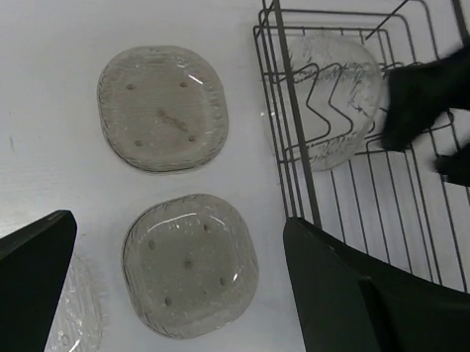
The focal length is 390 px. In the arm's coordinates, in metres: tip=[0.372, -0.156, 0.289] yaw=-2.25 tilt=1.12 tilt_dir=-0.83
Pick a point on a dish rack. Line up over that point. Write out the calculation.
Dish rack: at (383, 202)
Going straight down, the gripper lands at: (107, 246)
Error right in the picture: about 0.355 m
Error up in the picture: about 0.065 m
Picture right, in the arm's axes = (cos(yaw), sin(yaw)) = (cos(-2.25), sin(-2.25)) = (-0.628, -0.778)
Picture up, in the arm's axes = (-sin(yaw), cos(yaw)) = (0.778, -0.628)
Move = error right * picture right + error up * picture up = 0.355 * (-0.628, -0.778) + 0.065 * (0.778, -0.628) = (-0.172, -0.317) m
New position = tip + move = (0.372, -0.156) + (-0.172, -0.317) = (0.200, -0.473) m
Length of the move = sqrt((-0.172)^2 + (-0.317)^2) = 0.361 m
Already lined up (within 0.02 m)? 0.361 >= 0.02, so no
